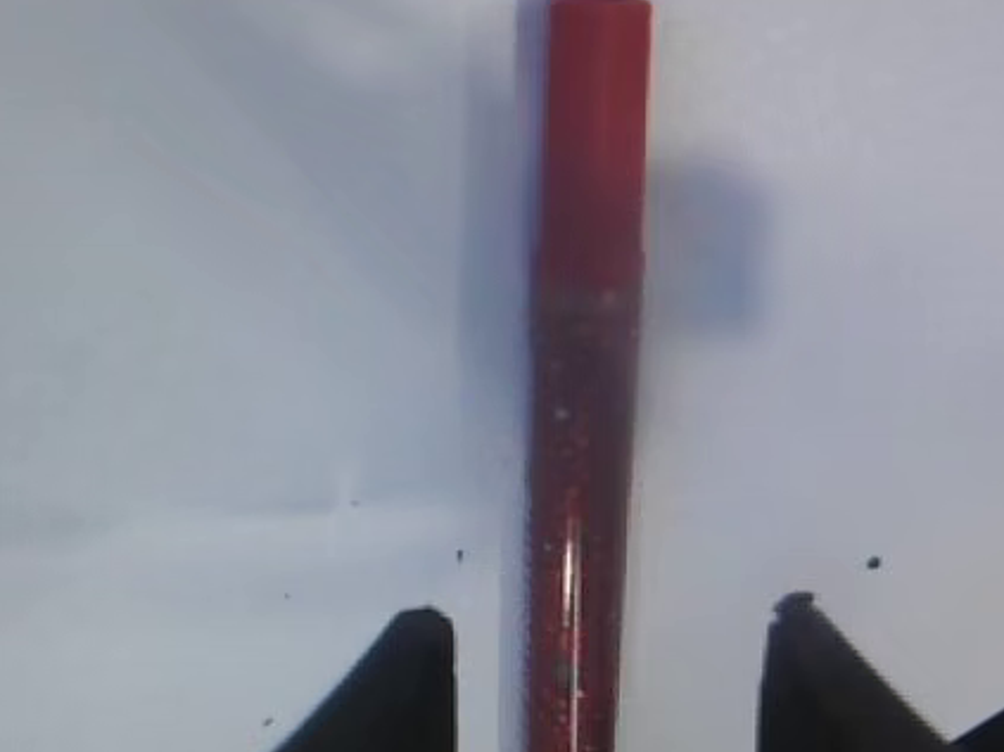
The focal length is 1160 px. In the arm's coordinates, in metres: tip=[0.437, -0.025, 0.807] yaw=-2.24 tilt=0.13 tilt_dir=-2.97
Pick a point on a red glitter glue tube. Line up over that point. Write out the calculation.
Red glitter glue tube: pixel (580, 423)
Going straight down, the gripper lands at: (584, 521)
Offset right in the picture ≈ 0.000 m
Offset up in the picture ≈ 0.015 m
Picture right, in the arm's axes = (cos(yaw), sin(yaw)) = (cos(-2.24), sin(-2.24)) = (-0.620, -0.784)
Picture up, in the arm's axes = (-sin(yaw), cos(yaw)) = (0.784, -0.620)
Move = offset right * picture right + offset up * picture up = 0.000 * (-0.620, -0.784) + 0.015 * (0.784, -0.620) = (0.012, -0.009) m
New position = tip + move = (0.437, -0.025) + (0.012, -0.009) = (0.449, -0.034) m
Distance to move = sqrt(0.012^2 + (-0.009)^2) = 0.015 m
Lined up before the move (within 0.02 m)? 0.015 < 0.02, so yes
